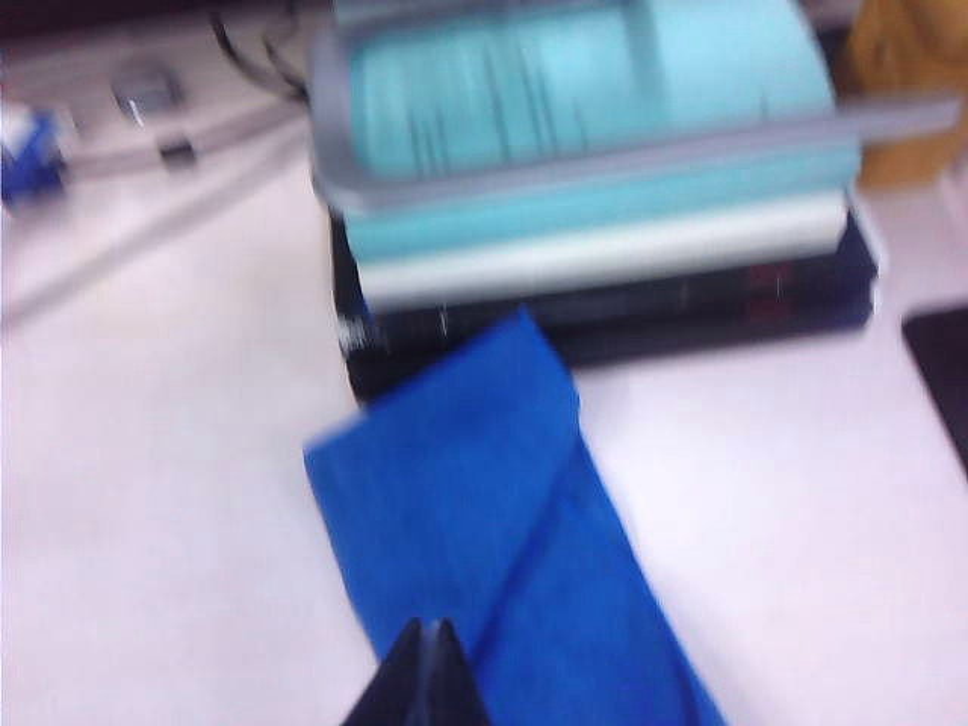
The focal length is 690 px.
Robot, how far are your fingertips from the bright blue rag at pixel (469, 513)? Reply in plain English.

The straight-line distance between the gripper tips and the bright blue rag at pixel (469, 513) is 263 millimetres.

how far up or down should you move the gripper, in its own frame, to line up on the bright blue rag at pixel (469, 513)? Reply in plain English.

The gripper's vertical error to the bright blue rag at pixel (469, 513), expressed in its own frame, is 171 millimetres down.

